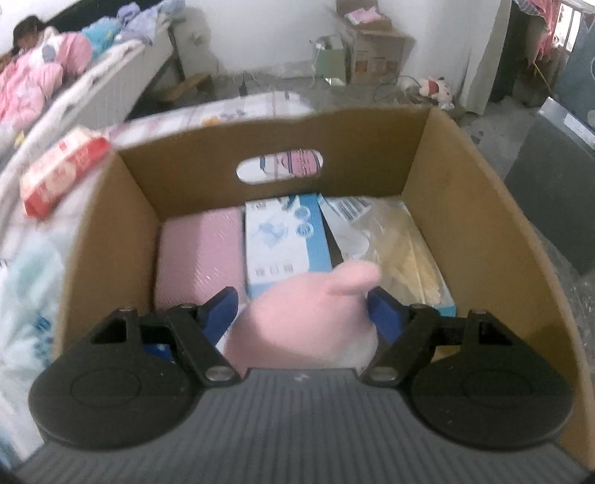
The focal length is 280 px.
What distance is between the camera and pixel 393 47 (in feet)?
3.753

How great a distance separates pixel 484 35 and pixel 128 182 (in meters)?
1.421

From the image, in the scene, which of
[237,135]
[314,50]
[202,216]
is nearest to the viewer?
[237,135]

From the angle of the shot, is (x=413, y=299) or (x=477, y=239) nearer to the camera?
(x=477, y=239)

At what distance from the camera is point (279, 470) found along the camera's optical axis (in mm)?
32

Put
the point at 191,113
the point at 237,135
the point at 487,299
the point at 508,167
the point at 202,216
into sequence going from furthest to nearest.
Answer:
1. the point at 508,167
2. the point at 191,113
3. the point at 202,216
4. the point at 237,135
5. the point at 487,299

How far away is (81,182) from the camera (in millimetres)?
354

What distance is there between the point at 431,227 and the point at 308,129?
13.8 centimetres

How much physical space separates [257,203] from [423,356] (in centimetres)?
21.9

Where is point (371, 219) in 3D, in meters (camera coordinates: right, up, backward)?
(0.061, 0.011, -0.242)

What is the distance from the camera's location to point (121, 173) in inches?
7.81

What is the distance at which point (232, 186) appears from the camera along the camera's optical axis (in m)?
0.245

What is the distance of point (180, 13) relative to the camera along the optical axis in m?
1.085

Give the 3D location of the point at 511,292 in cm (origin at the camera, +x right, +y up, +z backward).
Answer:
(13.5, -3.9, -13.9)

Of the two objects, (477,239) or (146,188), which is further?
(146,188)

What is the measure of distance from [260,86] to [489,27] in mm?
1244

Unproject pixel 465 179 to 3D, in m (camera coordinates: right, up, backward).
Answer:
(0.124, 0.039, -0.184)

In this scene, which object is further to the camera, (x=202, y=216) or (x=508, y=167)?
(x=508, y=167)

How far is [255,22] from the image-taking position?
1.293m

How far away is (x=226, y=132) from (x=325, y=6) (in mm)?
1623

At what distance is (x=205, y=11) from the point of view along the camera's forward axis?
3.857ft

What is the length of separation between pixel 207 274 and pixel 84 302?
0.350ft

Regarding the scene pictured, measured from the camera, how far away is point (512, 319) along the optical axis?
0.136 meters
